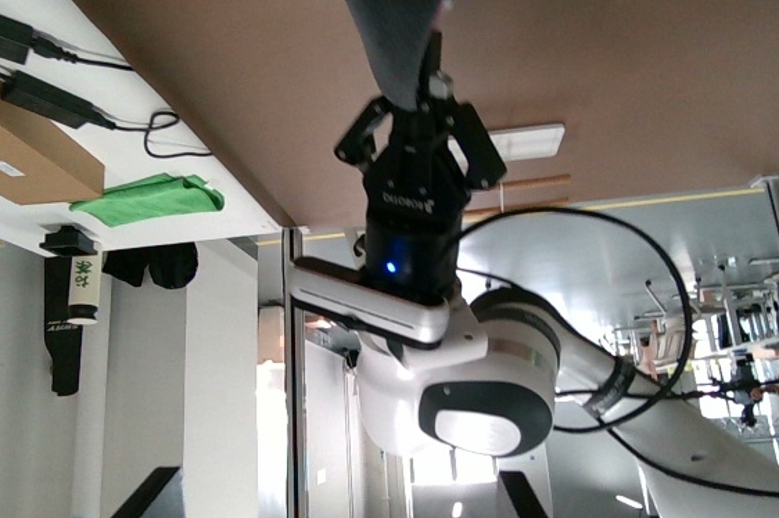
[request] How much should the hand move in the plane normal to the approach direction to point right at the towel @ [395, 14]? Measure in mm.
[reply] 21 millimetres to the right, 198 millimetres up
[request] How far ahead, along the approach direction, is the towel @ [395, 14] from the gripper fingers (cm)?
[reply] 16.6 centimetres
